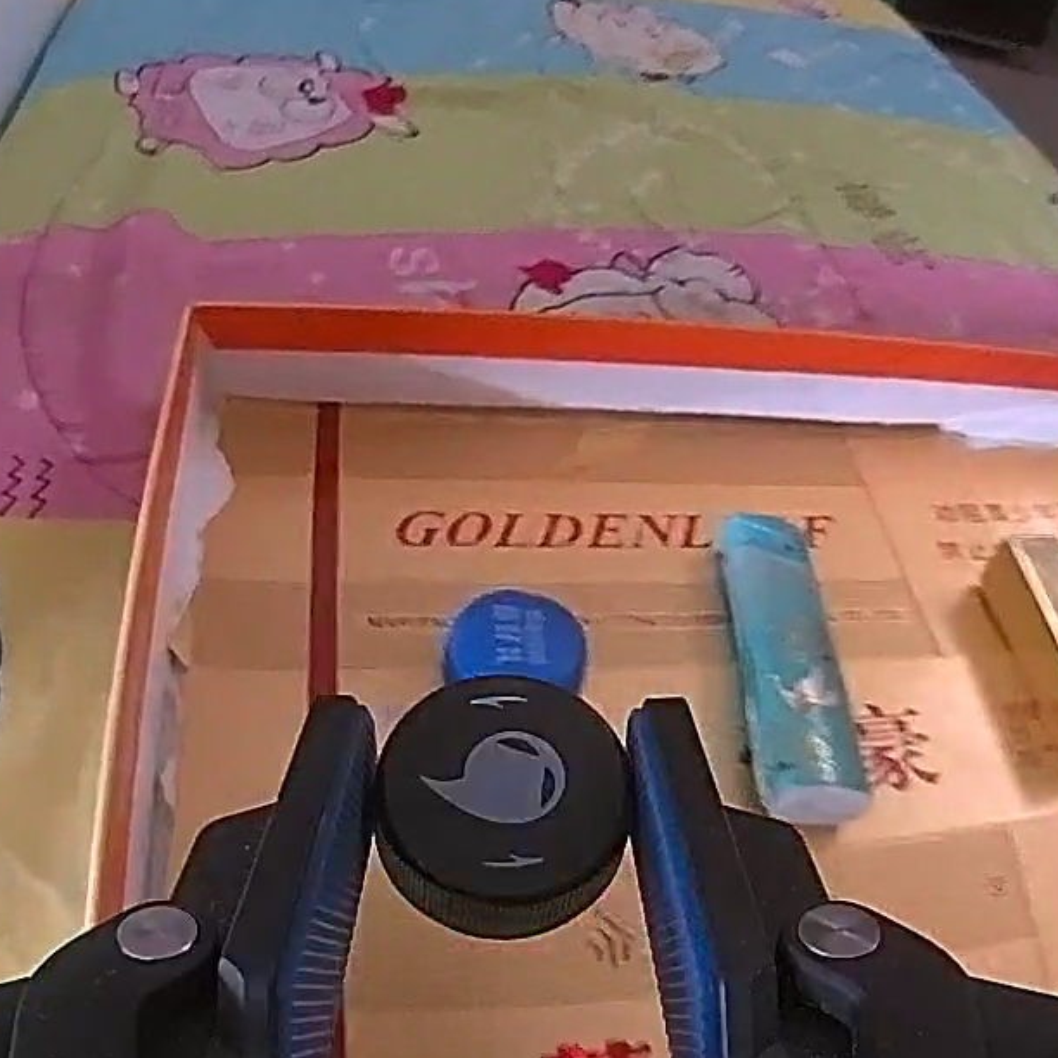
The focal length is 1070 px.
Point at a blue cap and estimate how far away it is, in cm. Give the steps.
Pixel: (517, 637)
Endpoints: (443, 631), (588, 645)
Size in the image = sqrt((588 - 443)^2 + (645 - 631)^2) = 146 px
Actual size ≈ 3.0 cm
Depth = focal length * actual size / size in the image = 1070 * 3.0 / 146 = 22.0 cm
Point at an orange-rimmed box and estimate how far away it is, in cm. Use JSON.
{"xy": [630, 336], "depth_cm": 28.0}
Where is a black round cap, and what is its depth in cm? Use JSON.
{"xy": [503, 832], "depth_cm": 10.9}
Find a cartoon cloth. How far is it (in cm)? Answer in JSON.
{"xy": [528, 130], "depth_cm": 41.9}
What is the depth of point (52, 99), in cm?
40.3
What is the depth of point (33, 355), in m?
0.288
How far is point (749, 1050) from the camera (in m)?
0.067
